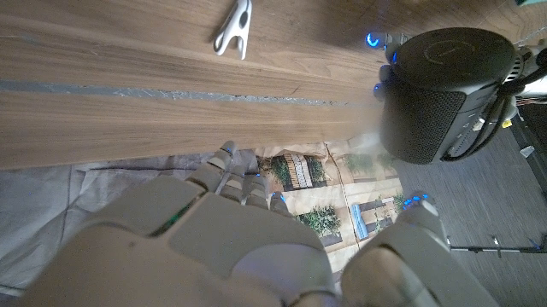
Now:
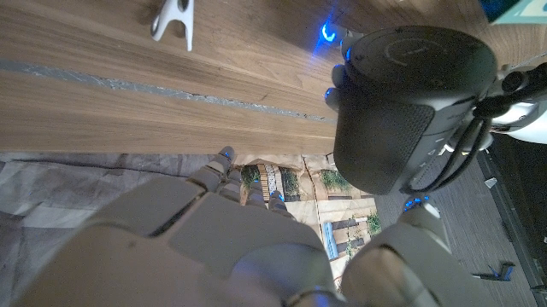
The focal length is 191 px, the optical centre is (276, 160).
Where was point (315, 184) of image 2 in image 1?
[340, 169]
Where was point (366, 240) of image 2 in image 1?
[394, 220]
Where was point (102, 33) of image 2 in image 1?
[174, 55]
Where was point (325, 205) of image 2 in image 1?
[351, 188]
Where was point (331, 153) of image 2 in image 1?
[353, 137]
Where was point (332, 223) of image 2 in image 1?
[359, 205]
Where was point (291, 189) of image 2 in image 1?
[317, 176]
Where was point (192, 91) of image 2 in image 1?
[235, 93]
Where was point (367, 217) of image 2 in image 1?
[394, 197]
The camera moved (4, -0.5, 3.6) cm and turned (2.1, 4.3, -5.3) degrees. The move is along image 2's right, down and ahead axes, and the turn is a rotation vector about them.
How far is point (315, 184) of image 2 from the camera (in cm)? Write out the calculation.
In image 1: (340, 169)
Lens distortion: small
Without the rotation = (340, 169) rotated by (-2.1, -4.3, 5.3) degrees = (323, 181)
Parallax in x = 323 − 315 = 8 px, too small to triangulate
Depth ≈ 76.5 cm
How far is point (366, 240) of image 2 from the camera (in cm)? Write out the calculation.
In image 1: (394, 220)
Lens distortion: small
Without the rotation = (394, 220) rotated by (-2.1, -4.3, 5.3) degrees = (370, 235)
Parallax in y = 235 − 240 = -5 px, too small to triangulate
Depth ≈ 87.7 cm
